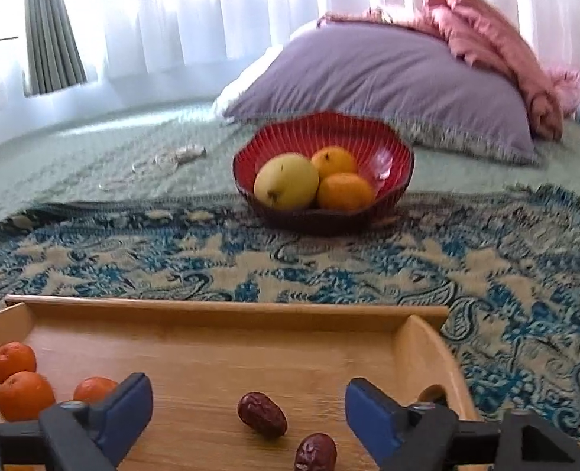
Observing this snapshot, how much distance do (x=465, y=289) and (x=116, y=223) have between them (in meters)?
0.407

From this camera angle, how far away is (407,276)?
0.385 m

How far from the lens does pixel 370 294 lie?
14.66 inches

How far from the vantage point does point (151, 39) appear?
1.538 m

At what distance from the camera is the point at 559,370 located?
0.255 meters

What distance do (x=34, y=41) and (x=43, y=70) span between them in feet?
0.405

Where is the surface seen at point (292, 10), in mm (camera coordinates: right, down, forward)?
(25, -810, 1439)

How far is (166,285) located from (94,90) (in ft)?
5.207

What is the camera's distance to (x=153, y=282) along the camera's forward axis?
401 mm

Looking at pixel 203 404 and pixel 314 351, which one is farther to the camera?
pixel 314 351

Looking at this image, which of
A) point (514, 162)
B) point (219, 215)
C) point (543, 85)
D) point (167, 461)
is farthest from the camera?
point (543, 85)

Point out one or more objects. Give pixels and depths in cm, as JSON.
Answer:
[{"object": "red bowl", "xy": [392, 159], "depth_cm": 52.9}, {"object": "pear", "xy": [287, 181], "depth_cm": 48.2}]

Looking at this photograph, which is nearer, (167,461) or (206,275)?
(167,461)

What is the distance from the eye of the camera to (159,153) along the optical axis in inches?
35.17

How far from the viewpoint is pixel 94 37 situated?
5.021ft

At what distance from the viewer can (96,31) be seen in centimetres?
151.8

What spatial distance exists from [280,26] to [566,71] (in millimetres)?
985

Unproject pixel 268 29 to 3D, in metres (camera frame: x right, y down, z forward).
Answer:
(-0.064, -0.751, 1.482)
